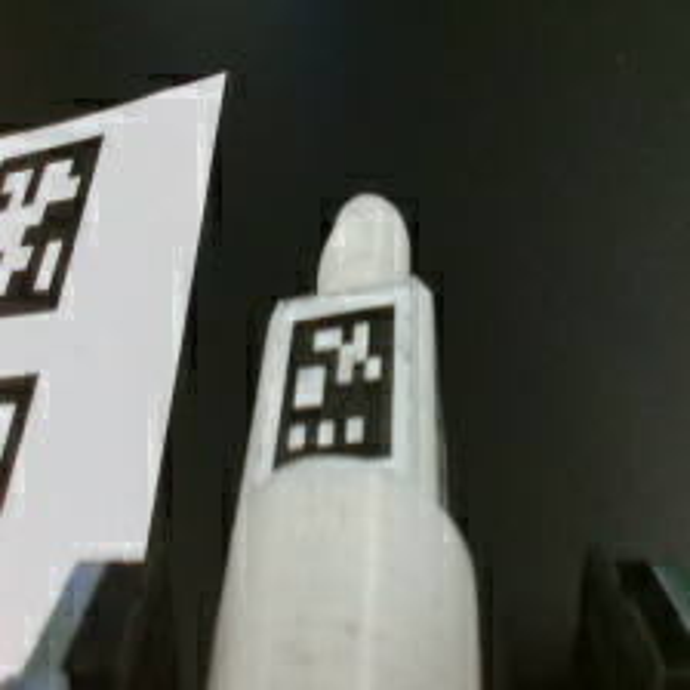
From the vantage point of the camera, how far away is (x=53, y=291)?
16.2cm

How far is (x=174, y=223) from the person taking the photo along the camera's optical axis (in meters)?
0.160

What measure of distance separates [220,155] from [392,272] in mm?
86

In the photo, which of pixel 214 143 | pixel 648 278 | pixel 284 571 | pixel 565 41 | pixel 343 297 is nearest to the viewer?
pixel 284 571

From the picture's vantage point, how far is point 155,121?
0.180 meters

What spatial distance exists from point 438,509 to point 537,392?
50 millimetres

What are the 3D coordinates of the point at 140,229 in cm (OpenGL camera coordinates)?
(-7.0, 2.1, -16.2)

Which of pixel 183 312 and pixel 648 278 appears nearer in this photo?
pixel 648 278

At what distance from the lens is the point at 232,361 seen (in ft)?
0.445

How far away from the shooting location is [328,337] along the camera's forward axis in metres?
0.087

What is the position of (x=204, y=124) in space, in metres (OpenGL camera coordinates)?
(-0.051, 0.043, -0.173)

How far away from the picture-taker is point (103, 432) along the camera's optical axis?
0.451 ft

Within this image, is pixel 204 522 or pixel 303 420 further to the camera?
pixel 204 522

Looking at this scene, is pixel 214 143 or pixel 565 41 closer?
pixel 565 41

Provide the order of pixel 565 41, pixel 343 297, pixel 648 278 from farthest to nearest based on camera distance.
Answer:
pixel 565 41 → pixel 648 278 → pixel 343 297

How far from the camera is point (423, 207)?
0.137 meters

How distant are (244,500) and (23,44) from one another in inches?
8.65

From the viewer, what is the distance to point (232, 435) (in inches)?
5.02

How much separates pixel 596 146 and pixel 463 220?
0.036 m

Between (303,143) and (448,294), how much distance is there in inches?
2.34

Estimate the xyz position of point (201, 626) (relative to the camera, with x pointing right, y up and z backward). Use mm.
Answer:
(-34, -37, -112)

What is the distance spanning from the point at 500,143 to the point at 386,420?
82 mm

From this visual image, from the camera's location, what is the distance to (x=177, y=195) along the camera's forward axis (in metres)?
0.164
